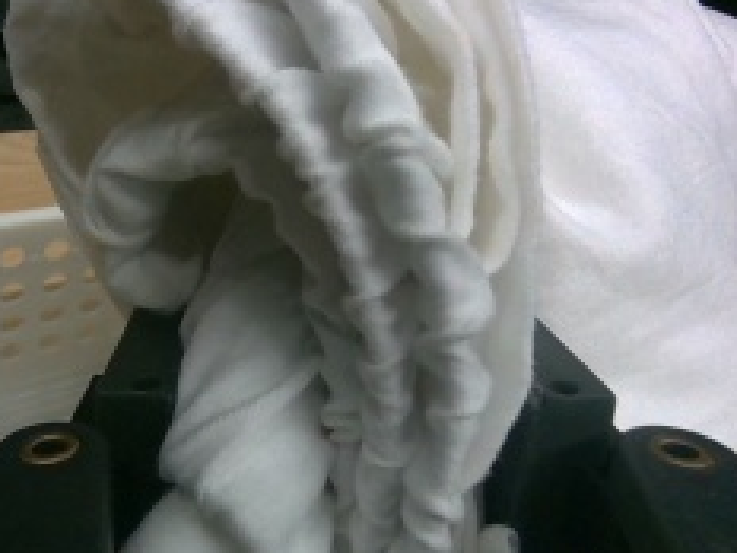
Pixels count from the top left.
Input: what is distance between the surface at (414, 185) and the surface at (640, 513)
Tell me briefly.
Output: The actual distance between the surface at (414, 185) and the surface at (640, 513) is close to 3.7cm.
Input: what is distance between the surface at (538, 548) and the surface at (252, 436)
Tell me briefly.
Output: The actual distance between the surface at (538, 548) and the surface at (252, 436) is close to 3.7cm.
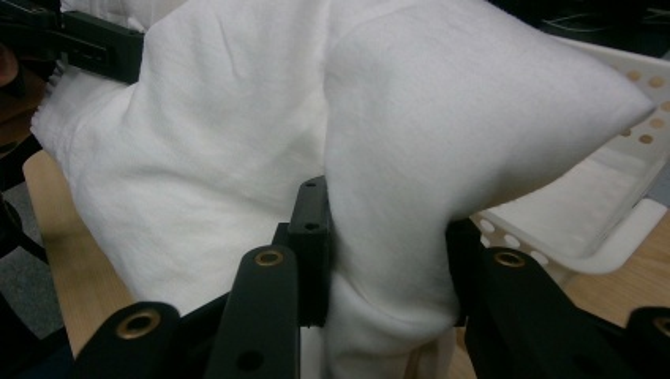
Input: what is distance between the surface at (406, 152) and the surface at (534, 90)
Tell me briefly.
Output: The actual distance between the surface at (406, 152) and the surface at (534, 90) is close to 2.8cm.
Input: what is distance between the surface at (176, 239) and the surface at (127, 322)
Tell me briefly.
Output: The actual distance between the surface at (176, 239) and the surface at (127, 322) is close to 5.0cm.
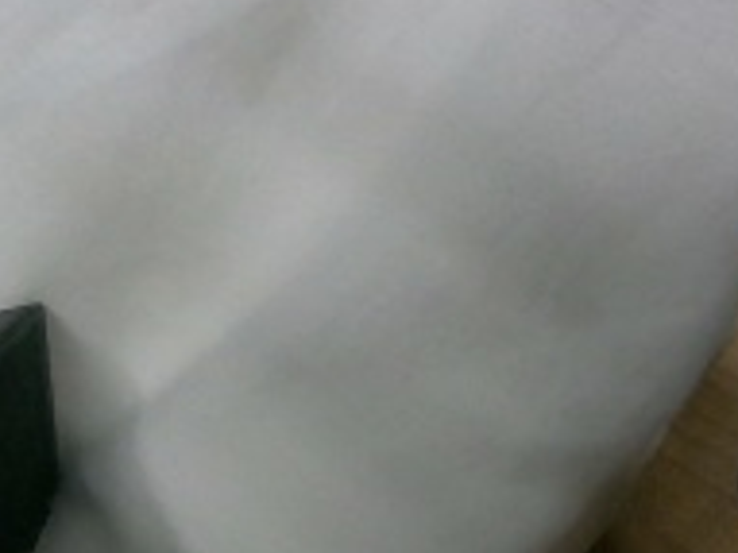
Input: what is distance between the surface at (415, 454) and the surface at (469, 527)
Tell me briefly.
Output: The actual distance between the surface at (415, 454) and the surface at (469, 527) is close to 1.0cm.
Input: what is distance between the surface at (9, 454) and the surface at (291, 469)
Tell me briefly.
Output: The actual distance between the surface at (9, 454) and the surface at (291, 469) is close to 3.1cm.
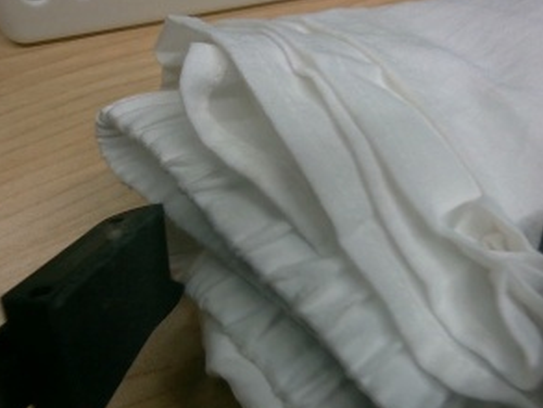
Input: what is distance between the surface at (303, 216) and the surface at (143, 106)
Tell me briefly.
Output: The actual distance between the surface at (303, 216) and the surface at (143, 106) is close to 4.7cm.
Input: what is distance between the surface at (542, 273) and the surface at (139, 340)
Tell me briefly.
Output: The actual distance between the surface at (542, 273) and the surface at (139, 340) is close to 8.1cm.
